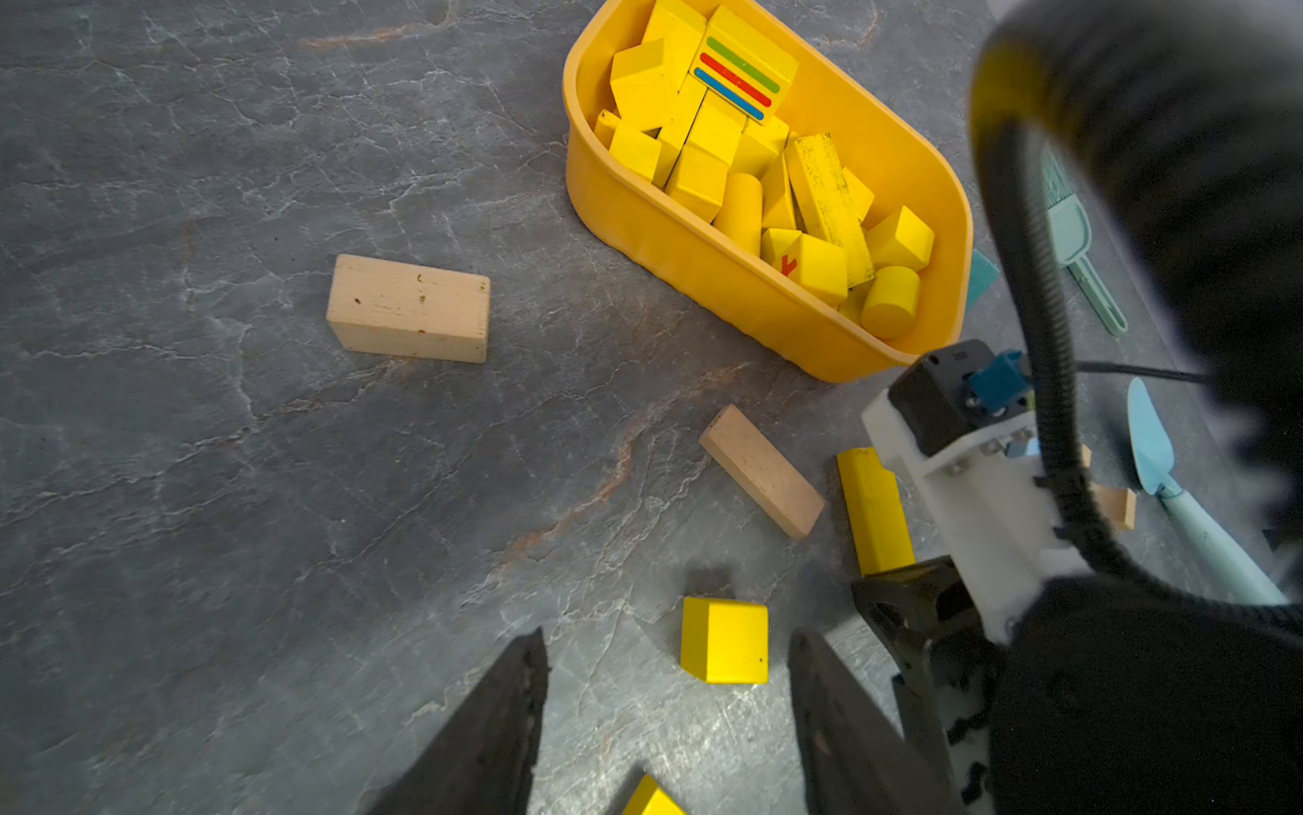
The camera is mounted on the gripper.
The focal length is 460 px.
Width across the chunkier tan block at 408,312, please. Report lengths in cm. 3.9 cm
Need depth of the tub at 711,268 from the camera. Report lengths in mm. 233 mm
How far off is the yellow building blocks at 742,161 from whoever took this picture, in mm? 295 mm
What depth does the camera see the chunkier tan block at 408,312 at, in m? 0.192 m
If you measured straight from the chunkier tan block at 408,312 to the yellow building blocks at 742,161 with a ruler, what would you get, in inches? 8.6 in
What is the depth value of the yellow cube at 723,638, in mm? 199 mm
